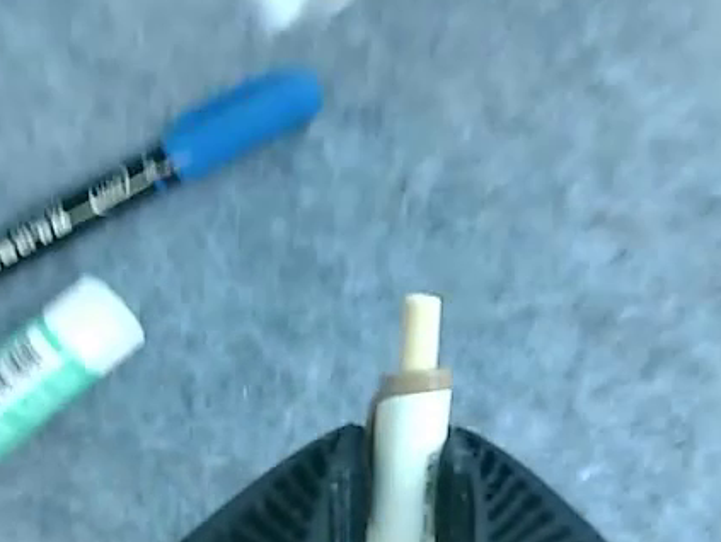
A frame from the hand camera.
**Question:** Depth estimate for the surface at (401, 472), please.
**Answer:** Around 4.9in

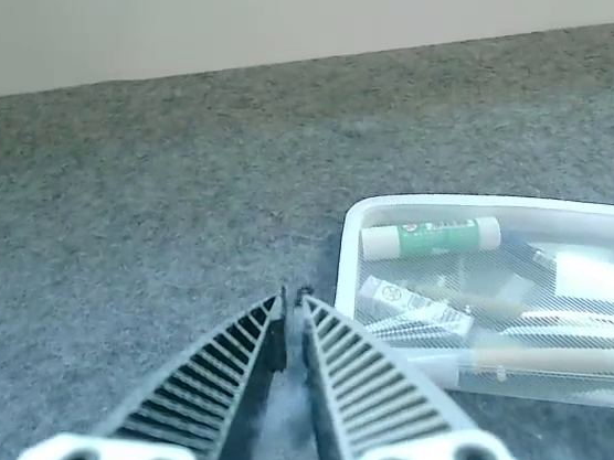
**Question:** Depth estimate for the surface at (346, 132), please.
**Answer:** Around 16.3in

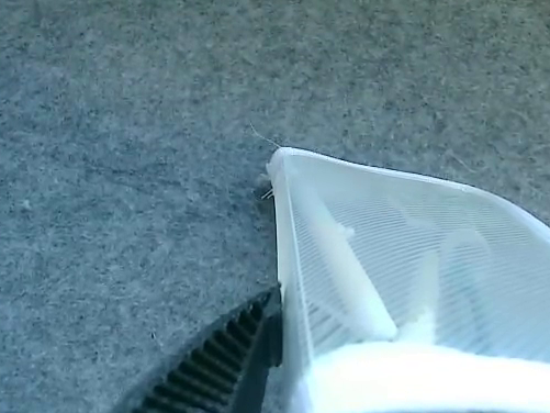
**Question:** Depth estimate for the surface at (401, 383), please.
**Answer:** Around 3.7in

